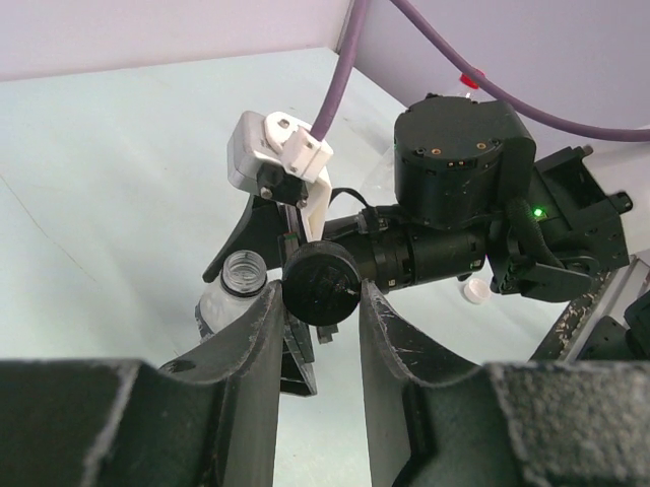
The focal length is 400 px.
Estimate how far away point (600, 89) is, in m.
0.631
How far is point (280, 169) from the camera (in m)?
0.193
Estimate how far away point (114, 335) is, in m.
0.355
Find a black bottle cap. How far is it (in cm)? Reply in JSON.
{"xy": [321, 279], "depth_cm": 13.7}
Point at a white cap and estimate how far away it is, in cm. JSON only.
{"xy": [477, 291], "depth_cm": 51.3}
